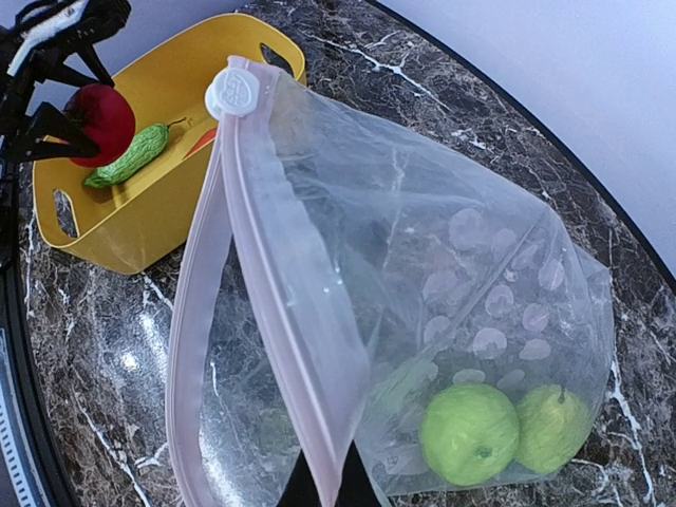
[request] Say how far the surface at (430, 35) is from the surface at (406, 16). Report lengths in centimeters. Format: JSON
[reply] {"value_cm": 6.5}
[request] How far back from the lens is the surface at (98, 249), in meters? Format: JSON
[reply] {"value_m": 0.286}
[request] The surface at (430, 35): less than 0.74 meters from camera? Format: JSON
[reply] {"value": true}
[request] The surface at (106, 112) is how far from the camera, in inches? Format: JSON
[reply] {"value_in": 10.0}
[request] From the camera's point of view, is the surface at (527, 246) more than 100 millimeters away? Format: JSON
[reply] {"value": true}
